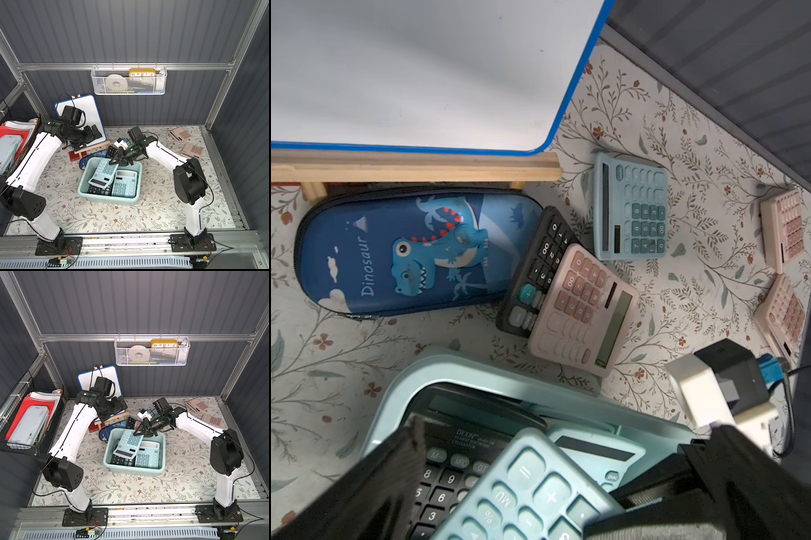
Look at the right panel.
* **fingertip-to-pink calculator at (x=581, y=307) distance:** 9.9 inches
